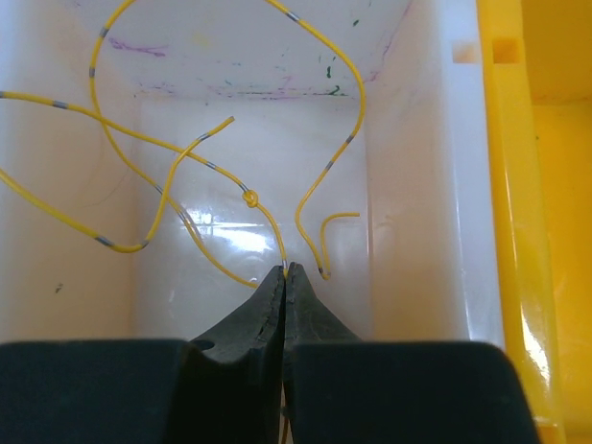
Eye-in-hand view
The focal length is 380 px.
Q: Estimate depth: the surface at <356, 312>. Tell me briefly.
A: Depth: 15.6 centimetres.
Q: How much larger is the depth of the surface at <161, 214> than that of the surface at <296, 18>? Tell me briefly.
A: 4.0 centimetres farther.
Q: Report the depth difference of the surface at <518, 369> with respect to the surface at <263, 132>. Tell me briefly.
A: Depth difference is -8.6 centimetres.
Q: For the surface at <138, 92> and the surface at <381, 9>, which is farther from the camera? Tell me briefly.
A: The surface at <138, 92> is the more distant one.
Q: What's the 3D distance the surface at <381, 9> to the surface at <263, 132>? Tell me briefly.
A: It comes to 7.1 centimetres.
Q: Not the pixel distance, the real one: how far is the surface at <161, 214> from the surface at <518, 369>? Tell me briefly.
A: That's roughly 13.5 centimetres.
